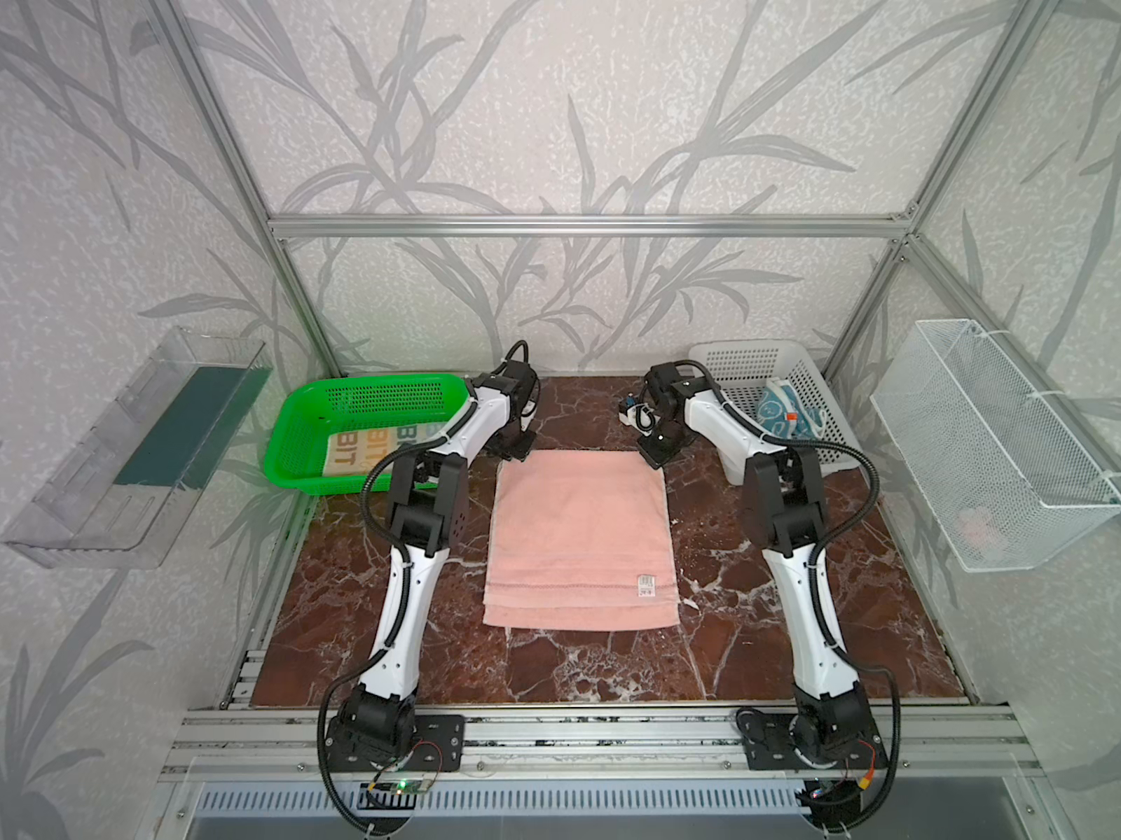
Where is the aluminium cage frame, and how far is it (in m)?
(284, 229), 0.955 m
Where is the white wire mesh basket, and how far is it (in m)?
(995, 502), 0.785 m
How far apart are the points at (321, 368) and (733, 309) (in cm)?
95.7
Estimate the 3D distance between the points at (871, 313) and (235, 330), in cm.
126.0
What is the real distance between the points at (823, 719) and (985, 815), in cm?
29.9
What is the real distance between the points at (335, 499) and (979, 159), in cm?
128.8
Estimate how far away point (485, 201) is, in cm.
95.0
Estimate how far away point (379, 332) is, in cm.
118.3
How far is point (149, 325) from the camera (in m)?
0.72
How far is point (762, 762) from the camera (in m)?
0.73
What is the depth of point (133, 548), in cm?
54.4
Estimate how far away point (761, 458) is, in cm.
65.2
